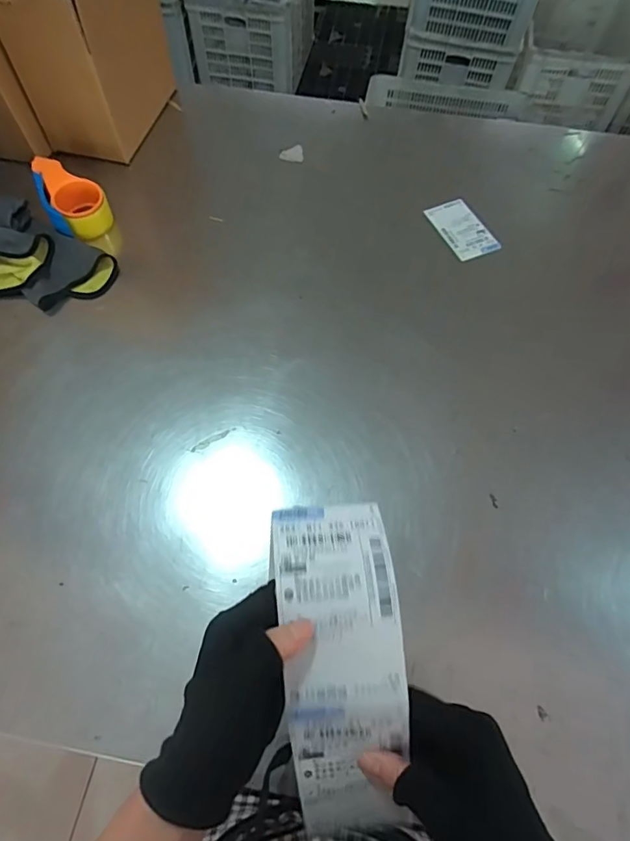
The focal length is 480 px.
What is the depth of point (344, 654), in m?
0.29
